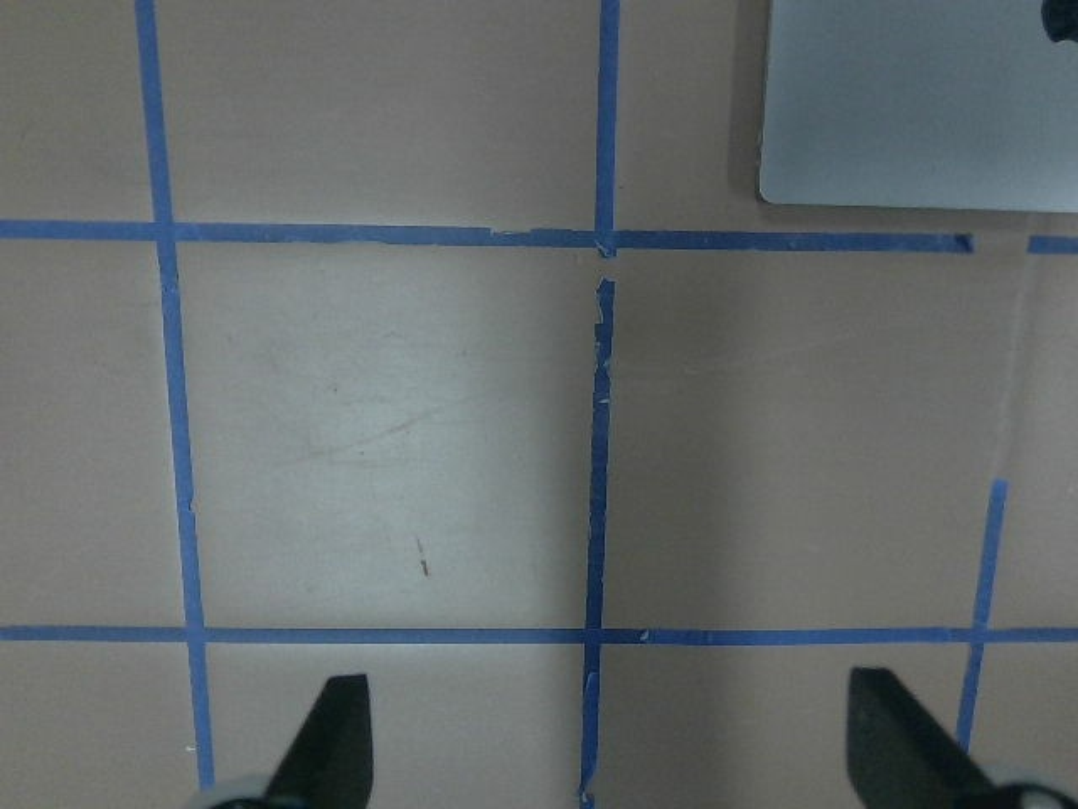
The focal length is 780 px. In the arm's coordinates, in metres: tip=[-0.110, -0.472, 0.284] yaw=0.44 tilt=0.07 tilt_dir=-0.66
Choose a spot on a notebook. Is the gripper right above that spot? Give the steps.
Notebook: at (918, 101)
Going straight down, the gripper lands at: (552, 417)
Offset right in the picture ≈ 0.198 m
Offset up in the picture ≈ 0.169 m
Picture right, in the arm's axes = (cos(yaw), sin(yaw)) = (cos(0.44), sin(0.44)) = (0.905, 0.426)
Picture up, in the arm's axes = (-sin(yaw), cos(yaw)) = (-0.426, 0.905)
Move = offset right × picture right + offset up × picture up = 0.198 × (0.905, 0.426) + 0.169 × (-0.426, 0.905) = (0.107, 0.237) m
Goal = tip + move = (-0.110, -0.472) + (0.107, 0.237) = (-0.003, -0.235) m
Distance to move = √(0.107² + 0.237²) = 0.260 m
Lined up (within 0.02 m)? 0.260 ≥ 0.02, so no
